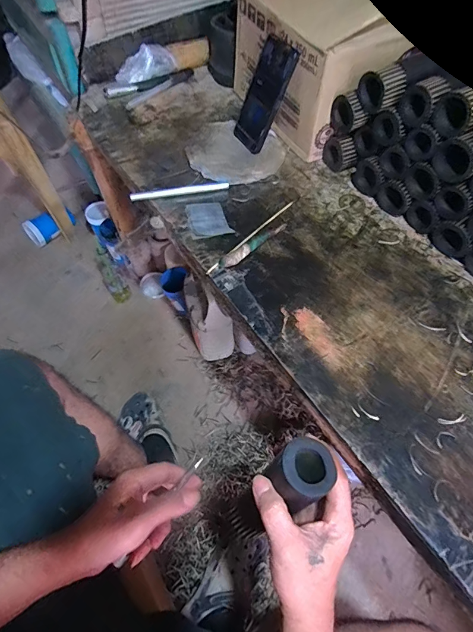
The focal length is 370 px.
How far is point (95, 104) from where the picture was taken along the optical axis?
744mm

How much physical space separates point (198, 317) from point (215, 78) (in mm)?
517

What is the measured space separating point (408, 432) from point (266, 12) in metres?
0.651

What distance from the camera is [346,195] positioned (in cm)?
62.9

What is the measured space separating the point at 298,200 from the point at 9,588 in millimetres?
594

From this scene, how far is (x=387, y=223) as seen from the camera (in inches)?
23.48

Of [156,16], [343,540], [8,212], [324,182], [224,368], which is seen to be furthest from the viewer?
[8,212]

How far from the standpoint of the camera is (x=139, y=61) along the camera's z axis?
0.761 m

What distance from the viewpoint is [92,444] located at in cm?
58.8

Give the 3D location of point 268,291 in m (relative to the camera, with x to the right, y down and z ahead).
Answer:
(0.046, -0.035, 0.522)

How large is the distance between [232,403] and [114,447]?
0.374m

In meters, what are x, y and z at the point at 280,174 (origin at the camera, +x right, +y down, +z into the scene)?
(0.077, -0.246, 0.646)

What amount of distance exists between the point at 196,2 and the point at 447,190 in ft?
2.207

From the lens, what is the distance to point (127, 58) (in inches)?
30.01

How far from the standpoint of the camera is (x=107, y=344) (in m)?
1.057

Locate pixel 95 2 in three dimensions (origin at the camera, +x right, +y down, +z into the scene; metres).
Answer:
(-0.261, -0.578, 0.685)

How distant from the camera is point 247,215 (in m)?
0.596

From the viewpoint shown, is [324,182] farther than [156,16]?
No

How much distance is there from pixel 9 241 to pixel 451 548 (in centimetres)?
140.9

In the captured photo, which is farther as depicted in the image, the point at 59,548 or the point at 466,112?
the point at 466,112

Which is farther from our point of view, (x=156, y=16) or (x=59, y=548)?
(x=156, y=16)

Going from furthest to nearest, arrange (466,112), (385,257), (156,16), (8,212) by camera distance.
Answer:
(8,212) > (156,16) > (385,257) > (466,112)

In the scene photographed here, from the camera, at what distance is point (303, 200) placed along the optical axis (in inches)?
24.27
